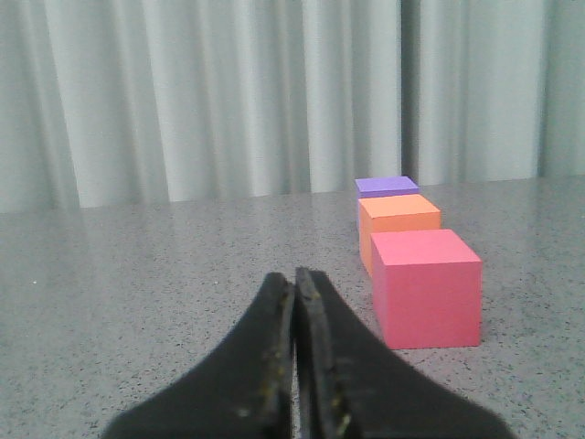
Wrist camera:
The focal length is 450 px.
**Question:** How far does the spot at (x=64, y=321) lie from the point of view of this shot?
A: 0.368 metres
B: 0.212 metres
**Answer:** A

**Question:** What's the distance to the spot at (x=116, y=205) from the camera position?
A: 0.458 metres
B: 0.741 metres
**Answer:** B

**Question:** Please report the distance between the lens and the spot at (x=402, y=68).
A: 0.693 metres
B: 2.632 metres
C: 1.350 metres
**Answer:** A

**Question:** How distant is the spot at (x=64, y=321) from the spot at (x=539, y=306)?
A: 0.197 metres
B: 0.704 metres
C: 1.331 metres
D: 0.372 metres
**Answer:** D

**Question:** Distance of the spot at (x=402, y=68) relative to the spot at (x=541, y=299)?
A: 0.276 metres
B: 0.444 metres
C: 0.713 metres
**Answer:** B

**Question:** Which sits further from the lens, the spot at (x=539, y=306) or the spot at (x=431, y=16)?
A: the spot at (x=539, y=306)
B: the spot at (x=431, y=16)
**Answer:** B

**Question:** Out of the spot at (x=541, y=299) and the spot at (x=441, y=70), which one is the farther away?
A: the spot at (x=541, y=299)
B: the spot at (x=441, y=70)
**Answer:** B

**Question:** What is the Euclidean distance between the spot at (x=431, y=16) and the spot at (x=116, y=205)?
A: 0.122 metres
B: 0.570 metres
C: 0.204 metres
D: 0.341 metres
**Answer:** B

